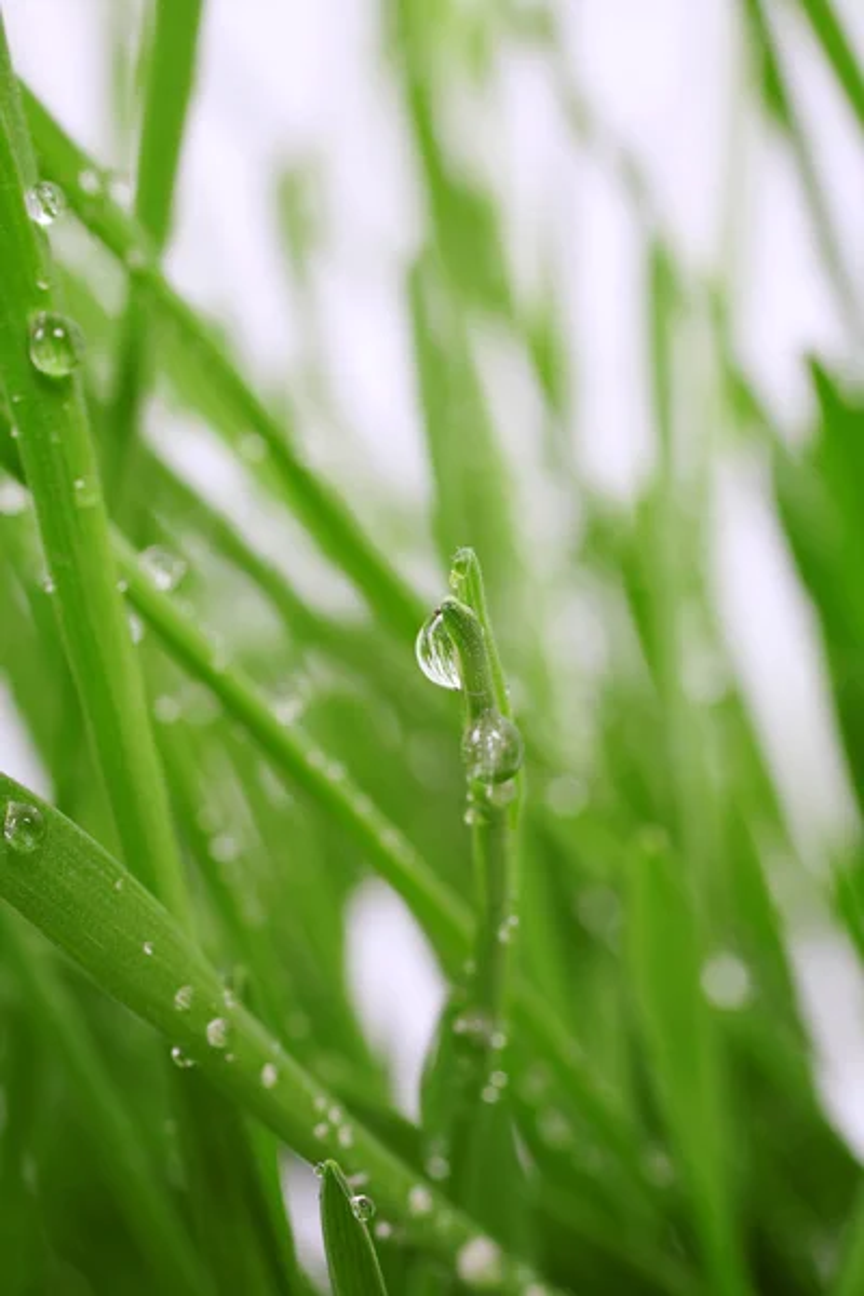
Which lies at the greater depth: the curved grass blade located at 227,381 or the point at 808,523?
point at 808,523
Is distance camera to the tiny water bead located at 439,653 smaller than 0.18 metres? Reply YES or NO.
YES
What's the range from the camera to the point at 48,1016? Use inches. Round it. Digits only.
4
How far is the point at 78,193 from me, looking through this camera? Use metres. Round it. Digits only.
0.08
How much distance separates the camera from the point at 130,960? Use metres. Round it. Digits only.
0.07
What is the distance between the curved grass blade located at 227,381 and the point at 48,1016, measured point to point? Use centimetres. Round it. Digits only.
3
